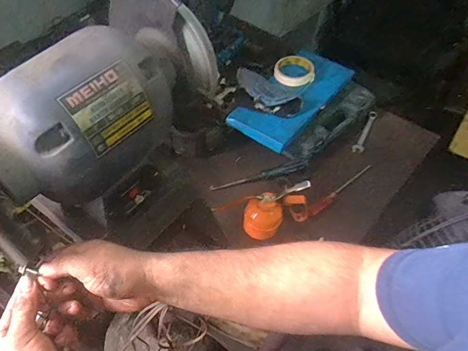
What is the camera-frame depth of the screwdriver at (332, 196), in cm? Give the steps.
Edge pixels: (307, 212), (370, 168)
Physical size parallel to the image plane ≈ 17.3 cm
Size in the image = √((370 − 307)² + (212 − 168)²) = 77 px
Focal length ≈ 370 px
Depth = focal length × physical size / size in the image = 370 × 17.3 / 77 = 83.1 cm
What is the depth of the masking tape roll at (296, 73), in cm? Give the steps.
Edge pixels: (273, 72), (315, 72)
Physical size parallel to the image plane ≈ 10.4 cm
Size in the image = 315 − 273 = 42 px
Depth = focal length × physical size / size in the image = 370 × 10.4 / 42 = 91.6 cm
